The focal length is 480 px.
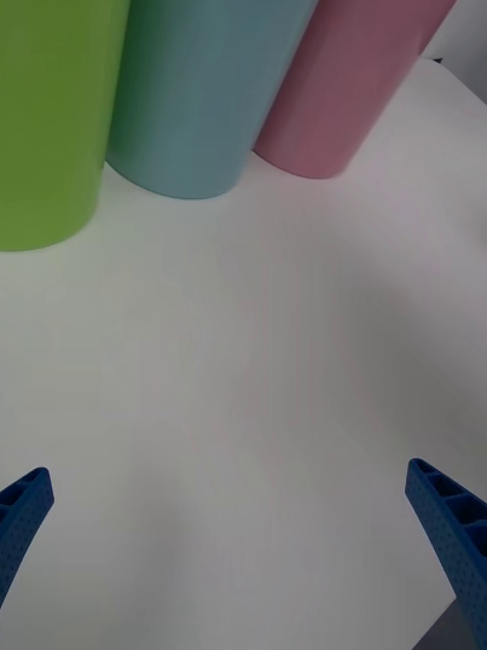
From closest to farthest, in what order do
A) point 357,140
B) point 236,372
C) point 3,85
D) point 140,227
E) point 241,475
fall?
point 3,85, point 241,475, point 236,372, point 140,227, point 357,140

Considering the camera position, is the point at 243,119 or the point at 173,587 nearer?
the point at 173,587

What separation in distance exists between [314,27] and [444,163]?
34.1 centimetres

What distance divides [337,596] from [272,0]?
0.384 m

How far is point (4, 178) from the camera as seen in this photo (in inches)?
11.75

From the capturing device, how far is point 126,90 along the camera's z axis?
1.240 feet

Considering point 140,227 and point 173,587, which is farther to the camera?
point 140,227

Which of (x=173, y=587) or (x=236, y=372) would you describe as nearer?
(x=173, y=587)

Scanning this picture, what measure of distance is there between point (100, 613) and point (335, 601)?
14.0 cm

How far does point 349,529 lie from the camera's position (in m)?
0.313

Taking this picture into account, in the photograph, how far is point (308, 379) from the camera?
37.2 cm

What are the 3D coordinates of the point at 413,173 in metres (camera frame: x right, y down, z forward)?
(0.222, -0.198, 0.630)

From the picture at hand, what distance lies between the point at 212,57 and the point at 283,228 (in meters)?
0.175

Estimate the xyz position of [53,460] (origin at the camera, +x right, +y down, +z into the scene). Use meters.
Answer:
(-0.112, 0.080, 0.274)

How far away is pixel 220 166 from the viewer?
431 mm

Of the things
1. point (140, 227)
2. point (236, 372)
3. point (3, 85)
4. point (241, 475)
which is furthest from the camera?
point (140, 227)

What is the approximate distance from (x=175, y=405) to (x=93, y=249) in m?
0.150

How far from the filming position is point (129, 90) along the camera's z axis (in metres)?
0.376

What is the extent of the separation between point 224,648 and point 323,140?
1.480 feet

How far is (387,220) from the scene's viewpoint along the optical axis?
543 millimetres

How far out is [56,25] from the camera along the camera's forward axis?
0.781 feet

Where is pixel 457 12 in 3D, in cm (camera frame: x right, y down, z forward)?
(35.8, -52.3, 81.7)

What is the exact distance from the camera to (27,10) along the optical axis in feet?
0.738
